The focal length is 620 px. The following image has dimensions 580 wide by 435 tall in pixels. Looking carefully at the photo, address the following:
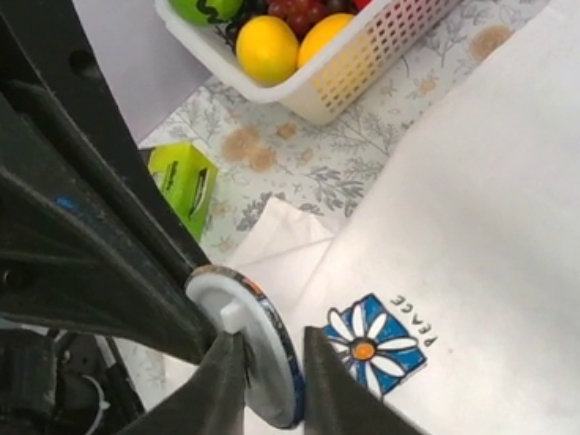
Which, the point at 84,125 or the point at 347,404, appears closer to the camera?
the point at 347,404

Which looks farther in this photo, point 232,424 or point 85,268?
point 85,268

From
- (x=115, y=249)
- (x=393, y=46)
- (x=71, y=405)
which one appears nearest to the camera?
(x=115, y=249)

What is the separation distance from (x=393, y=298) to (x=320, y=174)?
0.157 meters

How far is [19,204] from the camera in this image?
0.164 m

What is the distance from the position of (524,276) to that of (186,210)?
1.036 ft

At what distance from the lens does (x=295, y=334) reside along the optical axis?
0.505 m

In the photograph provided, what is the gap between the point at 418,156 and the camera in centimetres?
53.5

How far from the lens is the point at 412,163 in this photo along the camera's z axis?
534 mm

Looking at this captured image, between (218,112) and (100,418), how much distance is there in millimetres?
348

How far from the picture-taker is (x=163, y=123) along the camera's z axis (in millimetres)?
736

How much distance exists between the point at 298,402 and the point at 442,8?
0.530 m

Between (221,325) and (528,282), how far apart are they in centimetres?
36.2

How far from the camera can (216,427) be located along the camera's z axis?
3.33 inches

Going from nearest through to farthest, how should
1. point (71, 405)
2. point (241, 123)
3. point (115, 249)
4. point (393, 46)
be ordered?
point (115, 249) → point (71, 405) → point (393, 46) → point (241, 123)

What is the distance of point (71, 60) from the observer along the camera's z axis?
164mm

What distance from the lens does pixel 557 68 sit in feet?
1.728

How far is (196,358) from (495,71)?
1.557 ft

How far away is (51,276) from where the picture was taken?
17.7 centimetres

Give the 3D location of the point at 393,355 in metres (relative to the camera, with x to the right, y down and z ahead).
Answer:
(0.080, 0.107, 0.474)

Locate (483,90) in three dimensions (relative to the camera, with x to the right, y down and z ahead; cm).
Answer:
(16.7, -10.9, 54.6)

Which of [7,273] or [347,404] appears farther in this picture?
[7,273]

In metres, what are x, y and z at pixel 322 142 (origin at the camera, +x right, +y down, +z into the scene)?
(0.031, -0.072, 0.612)
